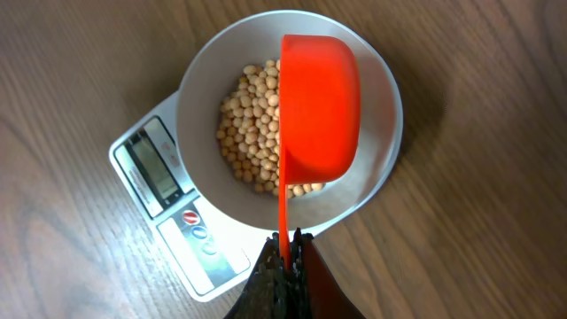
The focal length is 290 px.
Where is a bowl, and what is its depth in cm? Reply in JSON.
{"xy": [246, 43], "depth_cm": 16.8}
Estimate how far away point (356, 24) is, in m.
0.228
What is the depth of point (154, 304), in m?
0.249
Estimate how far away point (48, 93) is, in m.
0.264
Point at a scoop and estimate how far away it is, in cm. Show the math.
Location: (320, 82)
Opposite edges: (280, 151), (355, 152)
Apparent size = √((355 − 280)² + (152 − 151)²) = 75 px
True size ≈ 2.6 cm
Distance = focal length × true size / apparent size = 290 × 2.6 / 75 = 10.1 cm
